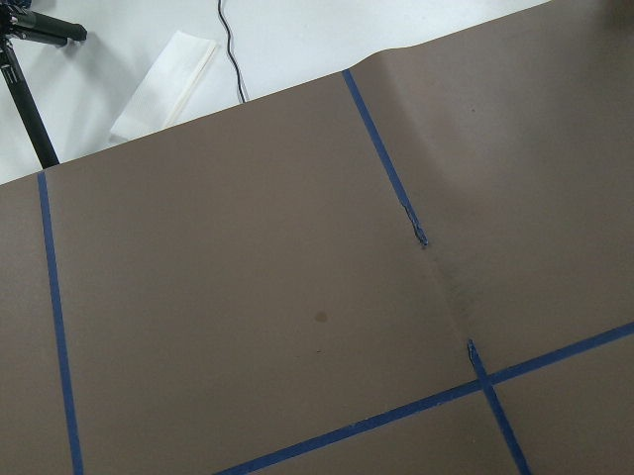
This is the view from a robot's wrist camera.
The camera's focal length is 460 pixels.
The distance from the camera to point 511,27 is 583 mm.
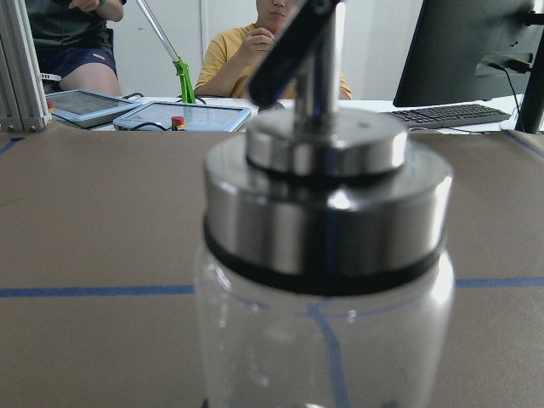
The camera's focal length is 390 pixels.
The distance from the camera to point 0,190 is 444 mm.
